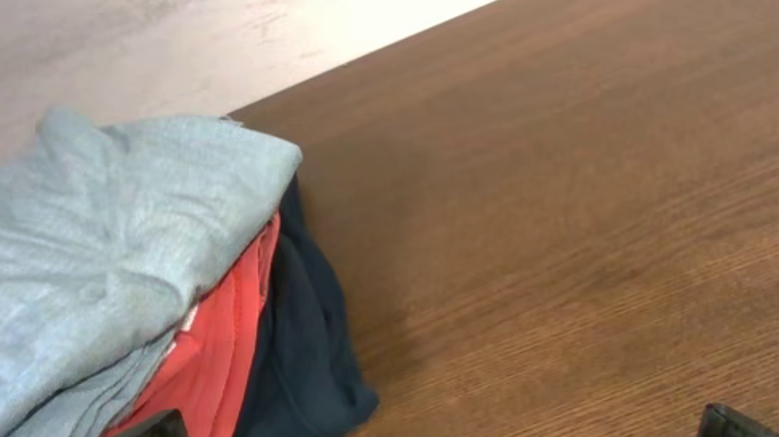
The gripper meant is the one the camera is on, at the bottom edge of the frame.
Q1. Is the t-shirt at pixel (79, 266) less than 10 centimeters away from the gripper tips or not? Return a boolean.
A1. false

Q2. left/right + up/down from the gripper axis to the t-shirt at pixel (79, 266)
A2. 15.6 centimeters to the left and 3.1 centimeters down

